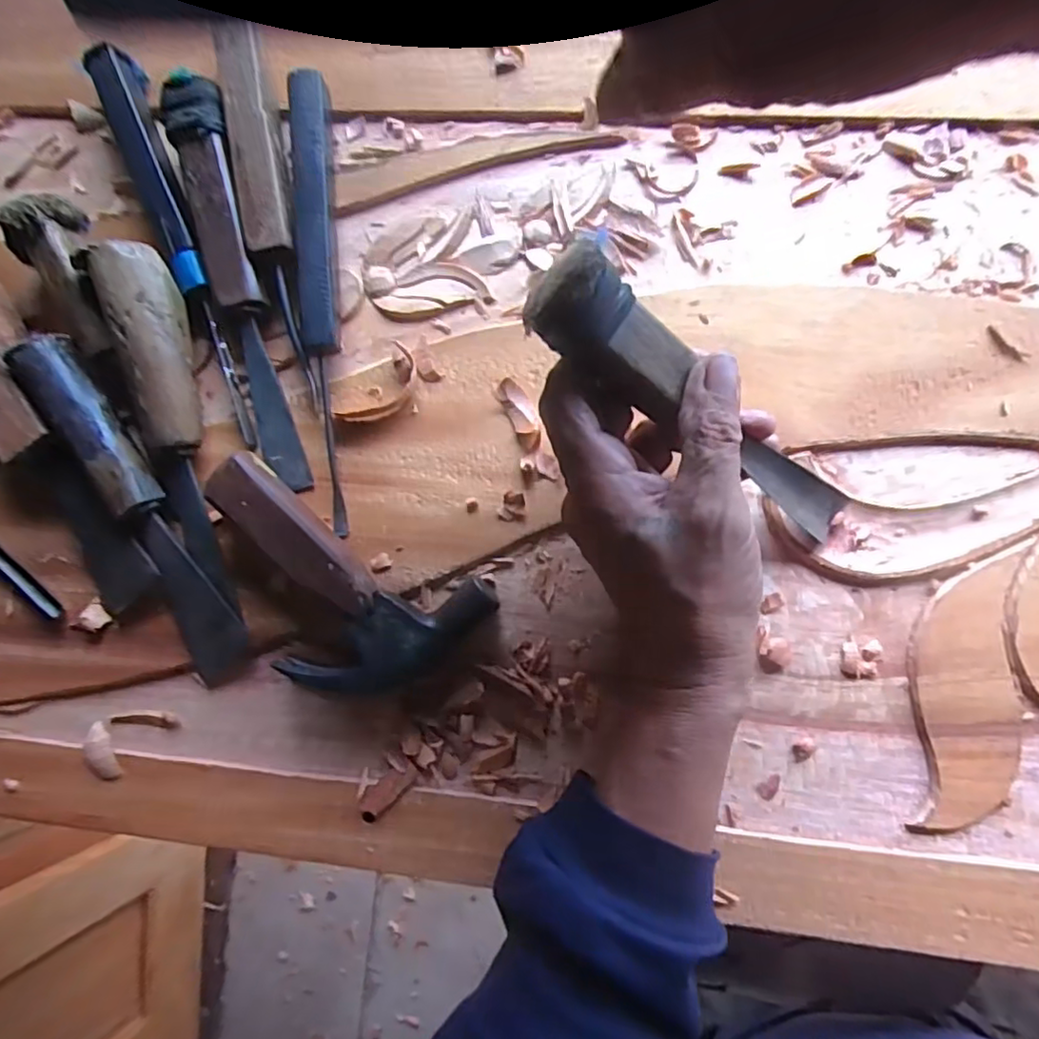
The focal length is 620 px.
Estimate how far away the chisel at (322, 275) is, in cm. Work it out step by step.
Edges: (316, 70), (334, 532)
Real size ≈ 24.7 cm
Size in the image = √((334 - 316)² + (532 - 70)²) = 462 px
Depth = focal length · real size / size in the image = 620 · 24.7 / 462 = 33.1 cm
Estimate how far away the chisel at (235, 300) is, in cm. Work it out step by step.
Edges: (182, 70), (280, 478)
Real size ≈ 22.2 cm
Size in the image = √((280 - 182)² + (478 - 70)²) = 420 px
Depth = focal length · real size / size in the image = 620 · 22.2 / 420 = 32.8 cm
